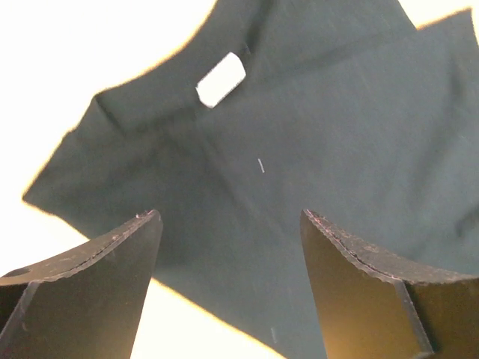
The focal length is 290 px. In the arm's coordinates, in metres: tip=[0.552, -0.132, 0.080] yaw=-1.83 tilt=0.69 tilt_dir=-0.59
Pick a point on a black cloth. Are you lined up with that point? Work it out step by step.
Black cloth: pixel (299, 149)
Where the gripper would land if lowered straight down: (211, 188)
Gap right in the image: about 0.065 m
Gap up in the image: about 0.023 m
Image right, in the arm's axes = (cos(yaw), sin(yaw)) = (cos(-1.83), sin(-1.83)) = (-0.256, -0.967)
Image up, in the arm's axes = (-sin(yaw), cos(yaw)) = (0.967, -0.256)
Move = gap right * image right + gap up * image up = 0.065 * (-0.256, -0.967) + 0.023 * (0.967, -0.256) = (0.006, -0.069) m
Goal = tip + move = (0.552, -0.132) + (0.006, -0.069) = (0.558, -0.201) m
Length of the move = sqrt(0.006^2 + (-0.069)^2) = 0.069 m
Lined up (within 0.02 m)? 0.069 >= 0.02, so no
